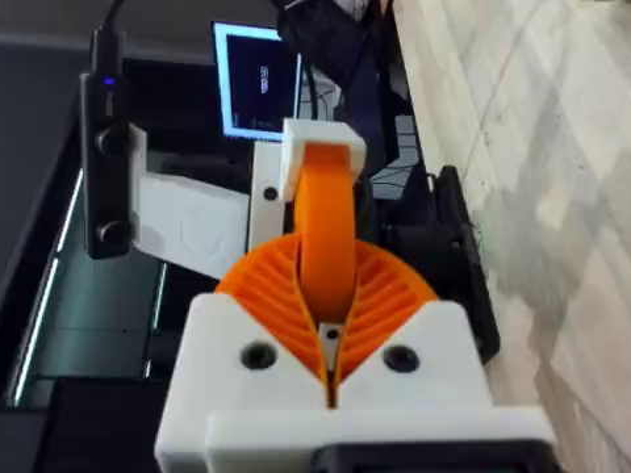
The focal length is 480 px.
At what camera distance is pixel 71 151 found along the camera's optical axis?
290.0 cm

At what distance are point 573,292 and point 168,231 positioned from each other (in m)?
0.26

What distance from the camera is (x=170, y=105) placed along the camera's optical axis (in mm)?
3108

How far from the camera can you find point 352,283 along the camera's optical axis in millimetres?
145

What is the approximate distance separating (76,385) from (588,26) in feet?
6.09

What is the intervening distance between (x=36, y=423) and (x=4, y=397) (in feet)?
1.80

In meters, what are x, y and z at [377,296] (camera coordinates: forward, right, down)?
(0.139, 0.018, 0.017)

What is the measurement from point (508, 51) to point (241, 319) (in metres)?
0.37

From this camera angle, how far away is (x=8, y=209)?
2.41 meters

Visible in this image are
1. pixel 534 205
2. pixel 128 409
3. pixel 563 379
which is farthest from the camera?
pixel 128 409

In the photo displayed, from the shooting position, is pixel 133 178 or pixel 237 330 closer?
pixel 237 330

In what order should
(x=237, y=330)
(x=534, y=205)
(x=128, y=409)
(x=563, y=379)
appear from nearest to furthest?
(x=237, y=330), (x=563, y=379), (x=534, y=205), (x=128, y=409)

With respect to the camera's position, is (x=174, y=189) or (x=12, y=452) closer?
(x=174, y=189)

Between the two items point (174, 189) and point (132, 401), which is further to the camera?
point (132, 401)

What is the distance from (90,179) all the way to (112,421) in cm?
160.6

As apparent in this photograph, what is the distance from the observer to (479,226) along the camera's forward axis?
1.398 ft

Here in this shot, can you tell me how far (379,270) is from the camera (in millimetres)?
152

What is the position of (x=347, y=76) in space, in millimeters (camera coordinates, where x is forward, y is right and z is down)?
(1066, 72, -357)

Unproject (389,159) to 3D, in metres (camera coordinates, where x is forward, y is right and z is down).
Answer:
(0.855, 0.132, -0.137)

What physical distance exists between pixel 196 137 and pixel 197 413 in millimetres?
3176

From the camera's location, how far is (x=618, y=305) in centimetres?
25.3

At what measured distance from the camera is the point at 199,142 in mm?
3156

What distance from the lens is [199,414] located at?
0.10m
